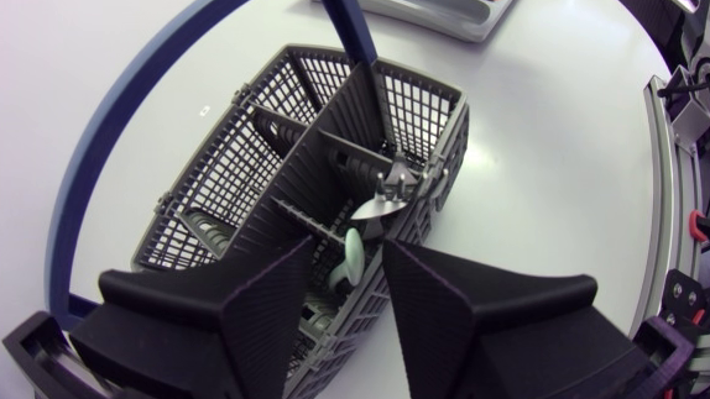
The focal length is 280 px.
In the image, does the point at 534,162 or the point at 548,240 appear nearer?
the point at 548,240

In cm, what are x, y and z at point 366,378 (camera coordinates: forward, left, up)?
(20.8, -1.1, -15.6)

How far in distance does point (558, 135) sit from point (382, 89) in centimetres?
20.8

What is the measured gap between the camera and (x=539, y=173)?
0.23 m

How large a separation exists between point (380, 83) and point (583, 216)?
231 mm

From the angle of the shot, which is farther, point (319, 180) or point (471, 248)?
point (471, 248)

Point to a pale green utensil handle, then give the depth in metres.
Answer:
[354,246], 0.113 metres

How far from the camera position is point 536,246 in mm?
213

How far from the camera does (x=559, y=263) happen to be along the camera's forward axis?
0.20m

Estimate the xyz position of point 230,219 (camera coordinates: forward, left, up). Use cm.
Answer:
(23.7, 11.2, -2.0)

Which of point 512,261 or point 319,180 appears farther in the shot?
point 512,261

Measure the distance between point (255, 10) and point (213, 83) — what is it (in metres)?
0.21

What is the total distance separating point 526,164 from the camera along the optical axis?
0.785ft

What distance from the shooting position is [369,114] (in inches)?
8.12

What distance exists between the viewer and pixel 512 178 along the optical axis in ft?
0.78

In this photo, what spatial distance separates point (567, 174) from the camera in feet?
0.74

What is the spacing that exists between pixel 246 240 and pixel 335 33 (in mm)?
343

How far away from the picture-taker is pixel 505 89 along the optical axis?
0.27 m
